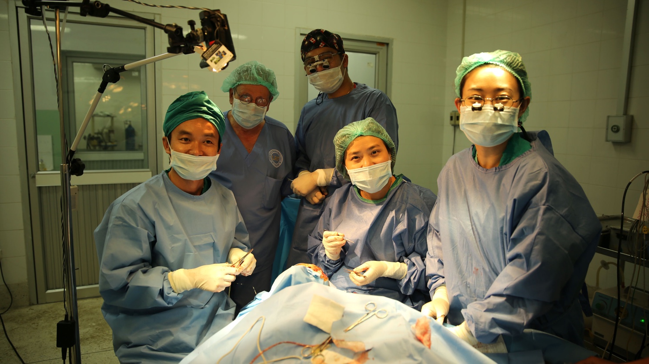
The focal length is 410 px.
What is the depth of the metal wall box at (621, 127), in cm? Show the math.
Edges: (619, 115), (619, 142)
Actual size: about 19.3 cm
Size in pixels = 142 - 115 = 27 px
Distance = focal length * actual size / size in pixels = 410 * 19.3 / 27 = 293.1 cm
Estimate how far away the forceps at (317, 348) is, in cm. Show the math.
Edges: (301, 353), (331, 340)
Actual size: about 10.2 cm
Size in pixels = sqrt((331 - 301)^2 + (353 - 340)^2) = 33 px
Distance = focal length * actual size / size in pixels = 410 * 10.2 / 33 = 126.7 cm
